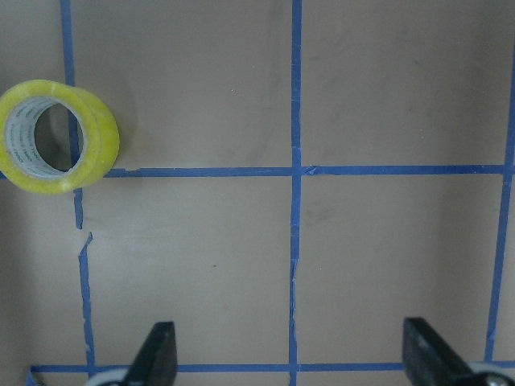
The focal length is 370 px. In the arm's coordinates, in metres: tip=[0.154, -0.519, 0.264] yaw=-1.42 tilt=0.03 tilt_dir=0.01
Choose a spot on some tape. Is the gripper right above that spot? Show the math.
Tape: at (24, 102)
Going straight down, the gripper lands at: (269, 224)
Offset right in the picture ≈ -0.238 m
Offset up in the picture ≈ 0.134 m
Picture right, in the arm's axes = (cos(yaw), sin(yaw)) = (cos(-1.42), sin(-1.42)) = (0.150, -0.989)
Picture up, in the arm's axes = (-sin(yaw), cos(yaw)) = (0.989, 0.150)
Move = offset right × picture right + offset up × picture up = -0.238 × (0.150, -0.989) + 0.134 × (0.989, 0.150) = (0.097, 0.255) m
Goal = tip + move = (0.154, -0.519) + (0.097, 0.255) = (0.251, -0.264) m
Distance to move = √(0.097² + 0.255²) = 0.273 m
Lined up (within 0.02 m)? 0.273 ≥ 0.02, so no
